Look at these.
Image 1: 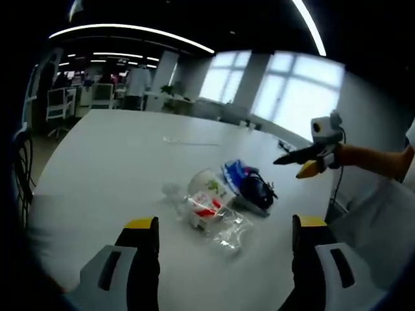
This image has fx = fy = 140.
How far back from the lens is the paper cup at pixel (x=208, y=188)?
0.254 meters.

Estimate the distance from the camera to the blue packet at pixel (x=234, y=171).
0.406 meters.

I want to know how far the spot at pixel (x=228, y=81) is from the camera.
3.398 meters.

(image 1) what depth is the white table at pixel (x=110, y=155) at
0.299 meters.

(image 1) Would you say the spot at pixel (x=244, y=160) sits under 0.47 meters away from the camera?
No.

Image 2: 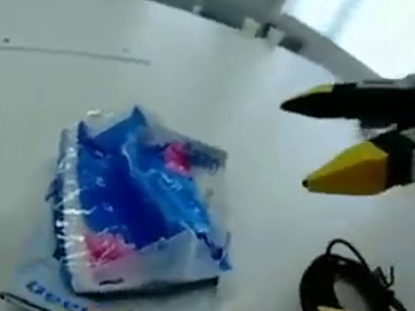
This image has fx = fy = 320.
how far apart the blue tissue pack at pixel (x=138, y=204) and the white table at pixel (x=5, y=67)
0.261 meters.

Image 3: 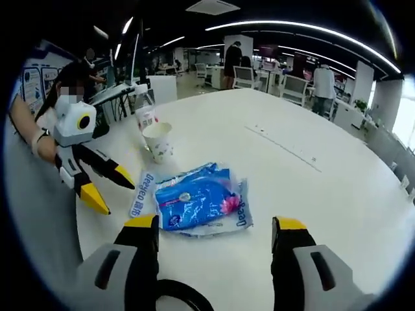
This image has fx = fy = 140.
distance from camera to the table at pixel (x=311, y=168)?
0.303 meters.

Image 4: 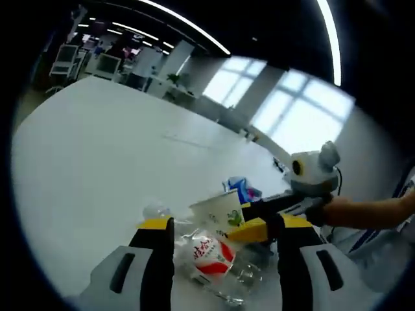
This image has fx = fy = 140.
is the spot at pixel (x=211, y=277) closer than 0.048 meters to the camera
No.

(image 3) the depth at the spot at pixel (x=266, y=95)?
0.853 meters.

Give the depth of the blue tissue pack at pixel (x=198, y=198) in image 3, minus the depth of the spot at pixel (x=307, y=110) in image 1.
-1.851 meters.

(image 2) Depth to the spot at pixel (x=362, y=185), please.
0.149 meters.

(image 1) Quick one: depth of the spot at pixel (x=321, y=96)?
1.810 meters.

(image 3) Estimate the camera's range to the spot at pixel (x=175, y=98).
1.989 meters.

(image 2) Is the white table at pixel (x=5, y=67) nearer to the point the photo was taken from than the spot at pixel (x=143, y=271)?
No.

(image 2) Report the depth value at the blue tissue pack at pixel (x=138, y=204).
0.190 meters.

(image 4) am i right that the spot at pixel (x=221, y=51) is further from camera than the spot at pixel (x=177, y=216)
Yes.

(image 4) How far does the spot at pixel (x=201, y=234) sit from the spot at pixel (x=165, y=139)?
0.325 meters.

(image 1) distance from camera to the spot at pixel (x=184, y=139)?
0.596 meters.

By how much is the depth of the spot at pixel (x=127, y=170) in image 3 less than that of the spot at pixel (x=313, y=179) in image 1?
0.422 meters.

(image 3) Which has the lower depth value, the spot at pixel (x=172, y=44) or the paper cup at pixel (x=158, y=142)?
The paper cup at pixel (x=158, y=142).

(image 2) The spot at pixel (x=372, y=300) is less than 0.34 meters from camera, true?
Yes.

